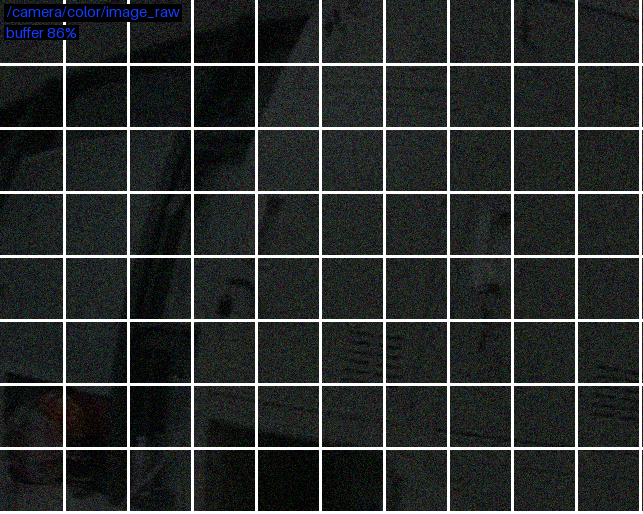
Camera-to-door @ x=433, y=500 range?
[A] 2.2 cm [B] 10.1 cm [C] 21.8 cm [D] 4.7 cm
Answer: [C] 21.8 cm
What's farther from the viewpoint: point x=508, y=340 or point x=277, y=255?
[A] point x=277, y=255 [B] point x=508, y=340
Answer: [A] point x=277, y=255
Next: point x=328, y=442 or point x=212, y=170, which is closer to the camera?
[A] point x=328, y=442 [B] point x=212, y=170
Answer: [A] point x=328, y=442
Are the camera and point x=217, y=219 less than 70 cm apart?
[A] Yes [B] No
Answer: [B] No
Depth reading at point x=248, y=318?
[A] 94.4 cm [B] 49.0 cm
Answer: [B] 49.0 cm
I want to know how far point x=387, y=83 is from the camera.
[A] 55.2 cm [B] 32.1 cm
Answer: [A] 55.2 cm
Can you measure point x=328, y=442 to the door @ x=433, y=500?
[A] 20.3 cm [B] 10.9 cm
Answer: [A] 20.3 cm
